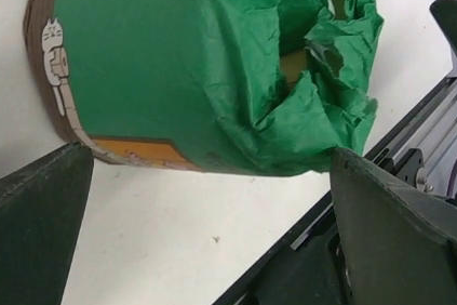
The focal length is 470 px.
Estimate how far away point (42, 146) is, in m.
0.220
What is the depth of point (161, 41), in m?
0.147
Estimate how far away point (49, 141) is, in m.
0.222
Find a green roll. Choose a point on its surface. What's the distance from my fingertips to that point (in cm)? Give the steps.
Where the fingertips would meet: at (208, 155), depth ≈ 14.9 cm
Green roll: at (202, 23), depth ≈ 13.7 cm
Forward = object depth − fingertip depth = 13.7 − 14.9 = -1.2 cm
Right of the fingertips ≈ -0.1 cm
Down from the fingertips ≈ -4.0 cm
Total distance = √(forward² + right² + down²) = √((-1.2)² + (-0.1)² + (-4.0)²) = 4.2 cm
